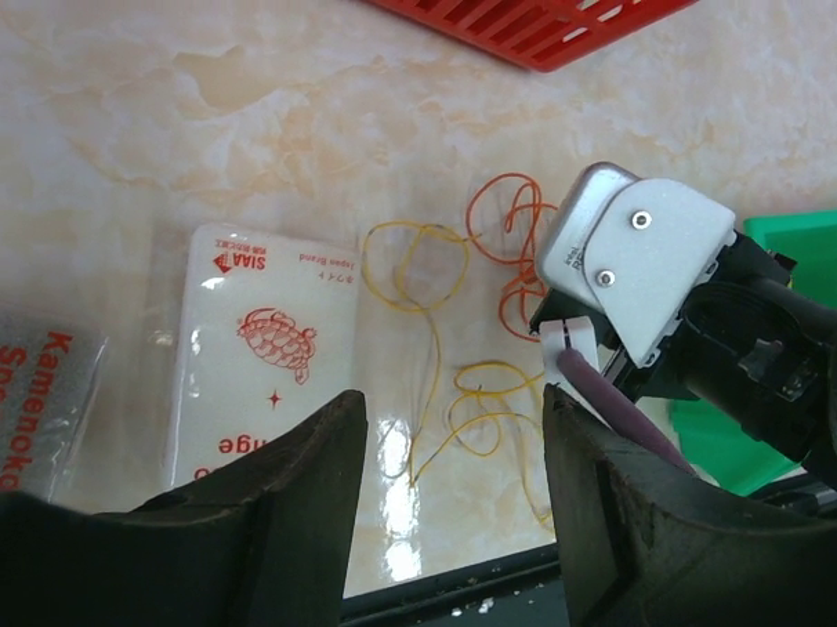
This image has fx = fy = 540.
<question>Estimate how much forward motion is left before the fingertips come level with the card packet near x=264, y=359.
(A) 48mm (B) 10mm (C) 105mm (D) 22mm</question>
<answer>(A) 48mm</answer>
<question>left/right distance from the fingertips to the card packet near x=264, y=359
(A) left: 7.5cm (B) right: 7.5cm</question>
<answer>(A) left: 7.5cm</answer>
